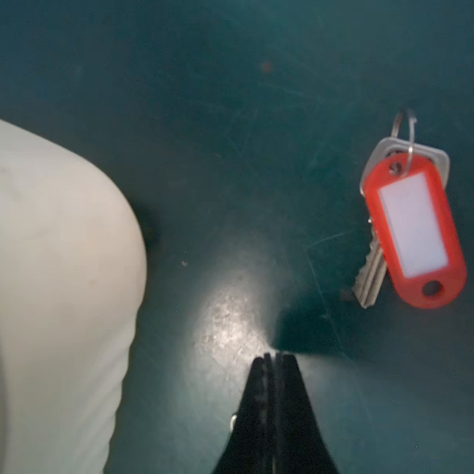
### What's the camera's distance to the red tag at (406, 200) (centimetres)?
8.1

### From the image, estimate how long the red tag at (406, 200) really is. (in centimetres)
4.7

